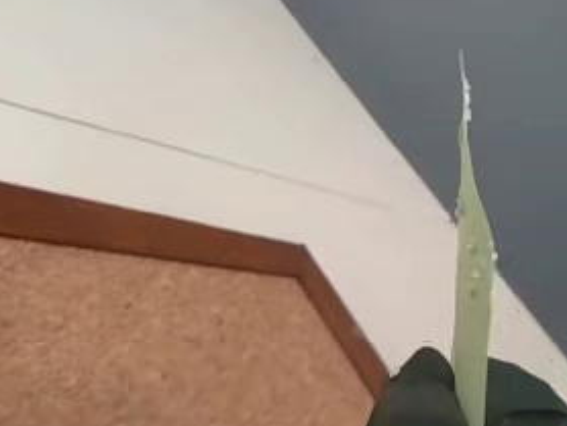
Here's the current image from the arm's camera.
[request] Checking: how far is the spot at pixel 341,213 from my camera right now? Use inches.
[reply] 17.6
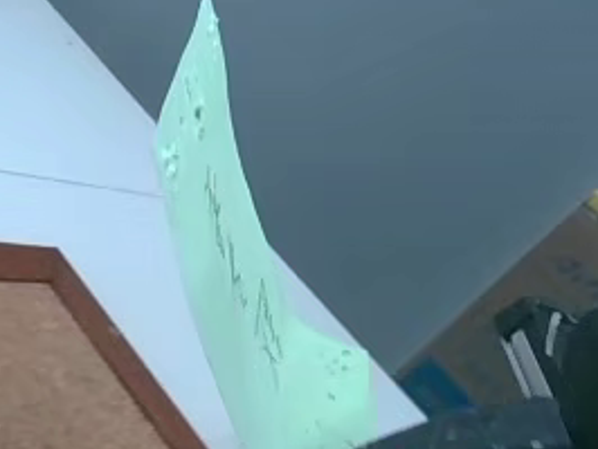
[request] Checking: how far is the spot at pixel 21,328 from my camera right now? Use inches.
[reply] 10.9
